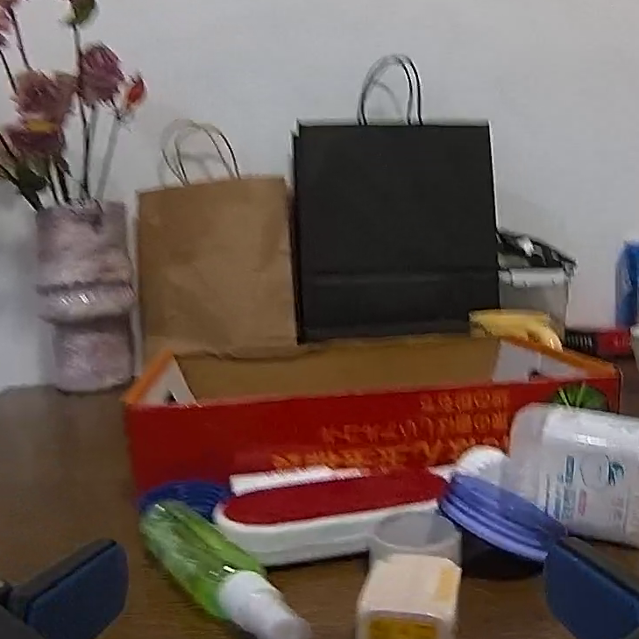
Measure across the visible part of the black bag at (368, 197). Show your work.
Physical size: about 25.6 cm
Edges: (294, 201), (493, 191)
Apparent size = sqrt((493 - 294)^2 + (201 - 191)^2) = 199 px
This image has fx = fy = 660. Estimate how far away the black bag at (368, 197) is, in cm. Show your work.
Distance = focal length * physical size / apparent size = 660 * 25.6 / 199 = 84.9 cm
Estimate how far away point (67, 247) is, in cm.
75.2
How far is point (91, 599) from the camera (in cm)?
11.9
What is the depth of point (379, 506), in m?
0.335
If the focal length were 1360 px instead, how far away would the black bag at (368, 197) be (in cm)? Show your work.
Distance = focal length * physical size / apparent size = 1360 * 25.6 / 199 = 175.0 cm
